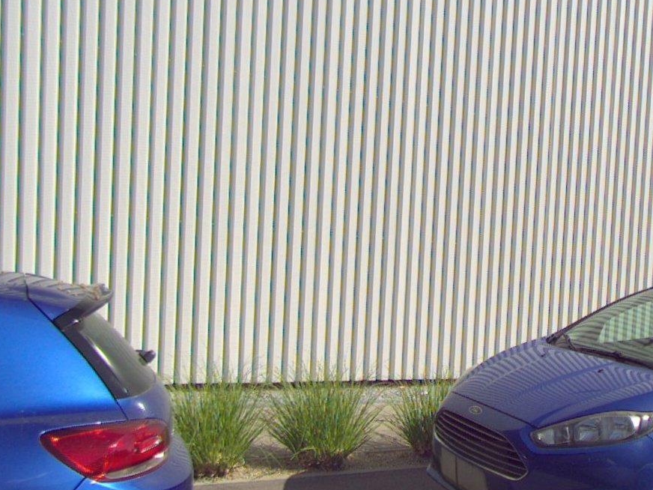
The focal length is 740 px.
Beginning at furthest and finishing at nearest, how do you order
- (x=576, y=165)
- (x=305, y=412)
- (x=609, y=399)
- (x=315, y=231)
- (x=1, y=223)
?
1. (x=576, y=165)
2. (x=315, y=231)
3. (x=1, y=223)
4. (x=305, y=412)
5. (x=609, y=399)

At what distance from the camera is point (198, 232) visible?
717cm

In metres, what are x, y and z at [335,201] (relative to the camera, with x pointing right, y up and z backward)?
(0.11, 0.43, -7.65)

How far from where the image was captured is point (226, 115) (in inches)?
287

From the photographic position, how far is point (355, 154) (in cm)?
777

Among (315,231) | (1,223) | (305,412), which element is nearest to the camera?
(305,412)

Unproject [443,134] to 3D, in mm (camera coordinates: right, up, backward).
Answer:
(1306, 1164, -8144)

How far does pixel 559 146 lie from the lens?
28.4ft

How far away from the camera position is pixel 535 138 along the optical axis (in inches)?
336

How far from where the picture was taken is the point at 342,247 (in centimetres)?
769

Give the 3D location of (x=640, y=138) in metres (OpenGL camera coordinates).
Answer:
(4.01, 1.32, -9.13)

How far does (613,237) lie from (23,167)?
656cm

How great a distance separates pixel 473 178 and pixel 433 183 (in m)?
0.52

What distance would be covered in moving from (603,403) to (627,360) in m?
0.39

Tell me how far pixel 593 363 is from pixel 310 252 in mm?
4201

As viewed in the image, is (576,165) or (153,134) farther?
(576,165)

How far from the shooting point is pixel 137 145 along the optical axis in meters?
7.00

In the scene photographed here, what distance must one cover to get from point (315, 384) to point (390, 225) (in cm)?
305

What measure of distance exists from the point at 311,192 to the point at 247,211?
68 cm

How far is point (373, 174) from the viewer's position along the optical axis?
7796mm

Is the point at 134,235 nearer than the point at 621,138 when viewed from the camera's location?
Yes

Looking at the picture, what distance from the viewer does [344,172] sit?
303 inches

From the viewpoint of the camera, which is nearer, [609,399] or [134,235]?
[609,399]
